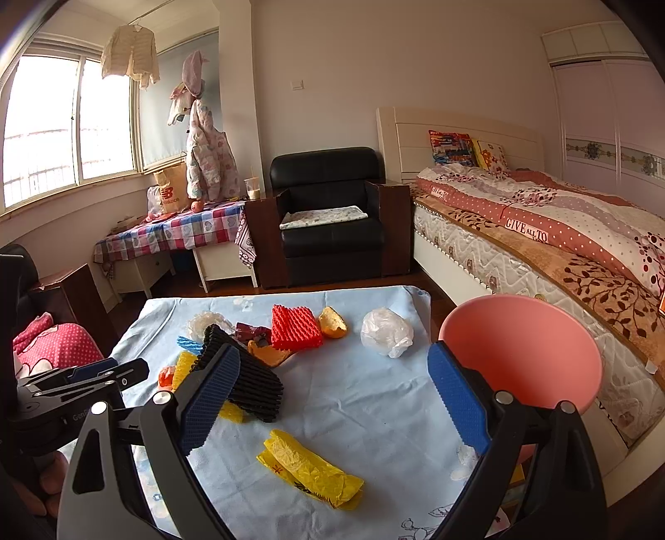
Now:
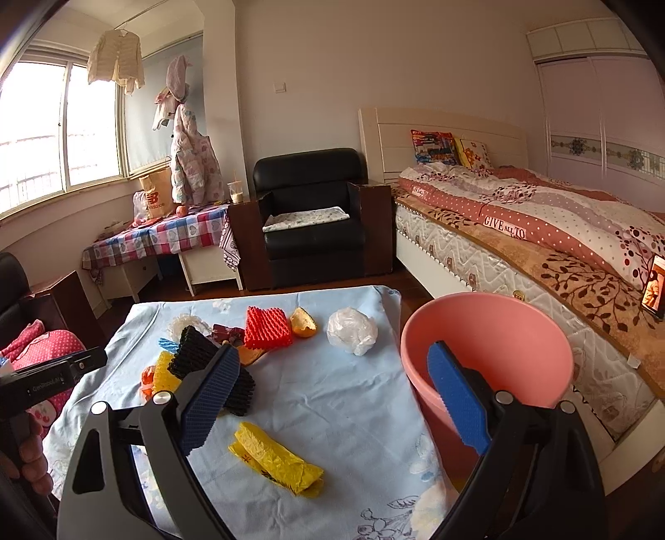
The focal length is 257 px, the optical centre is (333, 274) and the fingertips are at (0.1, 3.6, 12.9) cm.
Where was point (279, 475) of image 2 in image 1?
[317, 487]
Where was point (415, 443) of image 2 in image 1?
[456, 449]
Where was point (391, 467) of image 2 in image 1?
[432, 475]
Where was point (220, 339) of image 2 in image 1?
[244, 339]
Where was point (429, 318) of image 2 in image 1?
[462, 320]
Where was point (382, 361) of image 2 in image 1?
[418, 364]
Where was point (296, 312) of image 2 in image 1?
[325, 311]
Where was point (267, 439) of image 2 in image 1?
[301, 448]
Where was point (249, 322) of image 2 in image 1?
[276, 321]
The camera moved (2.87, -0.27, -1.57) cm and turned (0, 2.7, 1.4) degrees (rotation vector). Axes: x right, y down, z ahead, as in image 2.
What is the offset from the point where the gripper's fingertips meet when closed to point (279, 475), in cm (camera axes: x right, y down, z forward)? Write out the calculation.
Same point in image 1: (317, 487)
Lens distortion: too large to triangulate
Estimated depth ~ 15.4 cm
Right of the camera ~ -4.3 cm
Down from the camera ~ 16.0 cm
From the fingertips = (right, down, depth) - fingertips = (-4.3, 16.0, 15.4) - (0.1, 3.6, 12.9) = (-4.4, 12.4, 2.5) cm
Is that point where the fingertips would close? no
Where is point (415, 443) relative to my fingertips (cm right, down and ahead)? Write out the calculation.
Same point in image 1: (456, 449)
Lens distortion: too large to triangulate
Estimated depth ~ 18.4 cm
Right of the camera ~ 7.3 cm
Down from the camera ~ 15.1 cm
From the fingertips = (right, down, depth) - fingertips = (7.3, 15.1, 18.4) - (0.1, 3.6, 12.9) = (7.2, 11.5, 5.5) cm
Is that point where the fingertips would close? no
